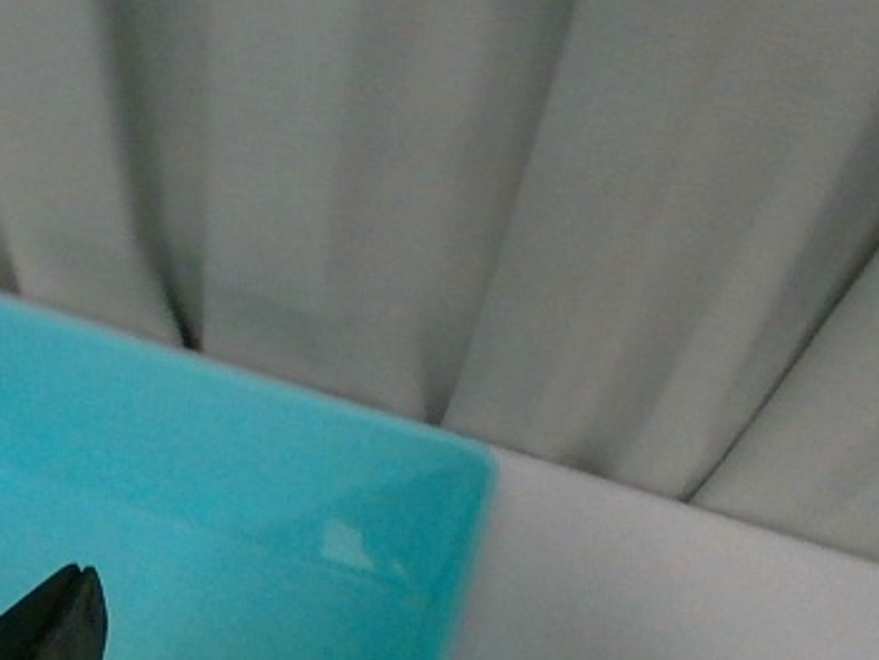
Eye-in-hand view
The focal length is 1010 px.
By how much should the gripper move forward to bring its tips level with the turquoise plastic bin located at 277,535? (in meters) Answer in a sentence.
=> Depth-wise, along the approach, the turquoise plastic bin located at 277,535 lies in front of the fingers by 0.267 m.
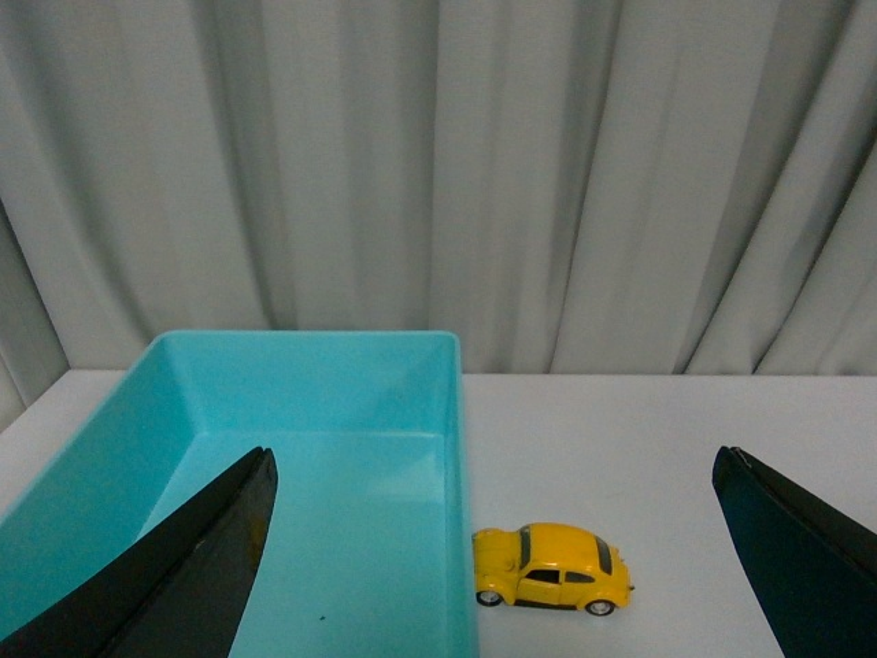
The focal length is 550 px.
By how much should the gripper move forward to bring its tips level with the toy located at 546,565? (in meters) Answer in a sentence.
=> Depth-wise, along the approach, the toy located at 546,565 lies in front of the fingers by 0.142 m.
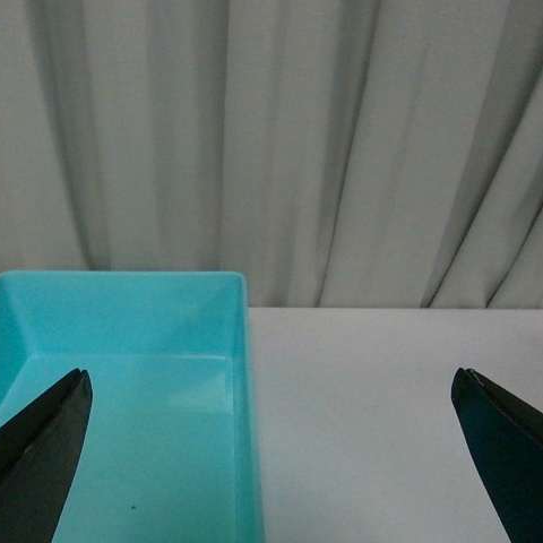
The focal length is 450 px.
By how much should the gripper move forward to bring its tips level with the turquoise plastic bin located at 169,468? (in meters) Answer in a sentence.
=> Depth-wise, along the approach, the turquoise plastic bin located at 169,468 lies in front of the fingers by 0.167 m.
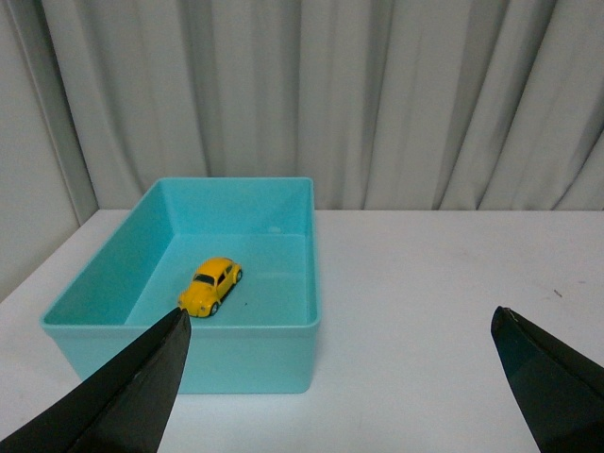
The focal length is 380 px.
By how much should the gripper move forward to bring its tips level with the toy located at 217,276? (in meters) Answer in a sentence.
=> Depth-wise, along the approach, the toy located at 217,276 lies in front of the fingers by 0.290 m.
